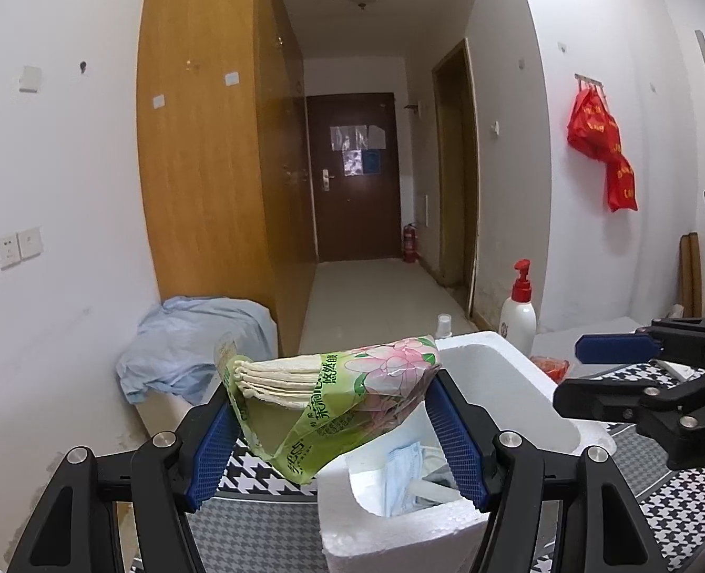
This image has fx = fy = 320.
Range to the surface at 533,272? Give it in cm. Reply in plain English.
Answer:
Looking through the camera, the surface at 533,272 is about 144 cm away.
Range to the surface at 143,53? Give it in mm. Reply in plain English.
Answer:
The z-distance from the camera to the surface at 143,53 is 980 mm.
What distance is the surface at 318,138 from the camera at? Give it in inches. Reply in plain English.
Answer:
The estimated depth of the surface at 318,138 from the camera is 137 in.
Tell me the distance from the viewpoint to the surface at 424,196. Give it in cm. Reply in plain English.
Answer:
The surface at 424,196 appears at a camera distance of 327 cm.
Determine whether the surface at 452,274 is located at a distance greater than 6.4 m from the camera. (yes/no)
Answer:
No.
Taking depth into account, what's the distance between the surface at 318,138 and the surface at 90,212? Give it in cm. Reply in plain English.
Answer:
As the crow flies, the surface at 318,138 to the surface at 90,212 is 304 cm.
